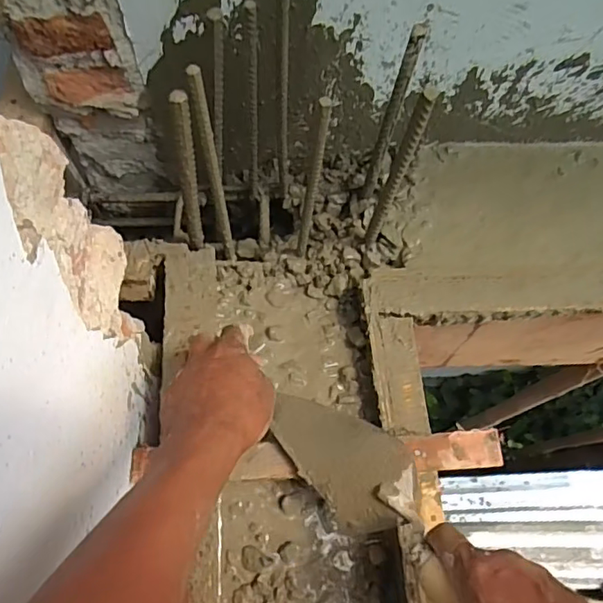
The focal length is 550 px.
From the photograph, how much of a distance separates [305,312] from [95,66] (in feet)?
1.113

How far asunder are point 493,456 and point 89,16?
0.560 m

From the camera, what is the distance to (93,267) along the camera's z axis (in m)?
0.473

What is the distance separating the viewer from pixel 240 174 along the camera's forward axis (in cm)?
76.4

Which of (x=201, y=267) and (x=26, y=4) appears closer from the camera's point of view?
(x=26, y=4)

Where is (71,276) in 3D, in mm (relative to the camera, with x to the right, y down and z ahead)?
(-172, -19, 415)

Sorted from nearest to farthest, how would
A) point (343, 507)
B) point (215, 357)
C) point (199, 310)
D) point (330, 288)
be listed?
point (215, 357) → point (343, 507) → point (199, 310) → point (330, 288)

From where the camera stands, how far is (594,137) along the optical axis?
2.378 feet

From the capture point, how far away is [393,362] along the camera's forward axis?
0.574 metres

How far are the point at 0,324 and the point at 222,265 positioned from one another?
1.264 ft

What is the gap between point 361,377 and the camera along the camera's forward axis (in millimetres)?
603

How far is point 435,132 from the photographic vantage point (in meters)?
0.700

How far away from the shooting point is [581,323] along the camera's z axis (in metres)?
0.793

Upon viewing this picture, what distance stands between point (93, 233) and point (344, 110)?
0.328 meters

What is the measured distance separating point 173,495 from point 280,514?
28.3cm

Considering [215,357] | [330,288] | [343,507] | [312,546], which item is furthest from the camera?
[330,288]

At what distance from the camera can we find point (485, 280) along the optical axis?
620 mm

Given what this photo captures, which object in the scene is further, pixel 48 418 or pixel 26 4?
pixel 26 4

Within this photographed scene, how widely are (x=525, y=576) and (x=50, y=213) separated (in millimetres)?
392

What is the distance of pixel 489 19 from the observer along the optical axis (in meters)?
0.550

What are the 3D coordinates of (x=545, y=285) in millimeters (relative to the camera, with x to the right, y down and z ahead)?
(273, -17, 621)

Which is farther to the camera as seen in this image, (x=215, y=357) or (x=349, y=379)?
(x=349, y=379)

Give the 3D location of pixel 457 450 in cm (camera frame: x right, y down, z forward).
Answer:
(14.9, 14.3, 53.0)
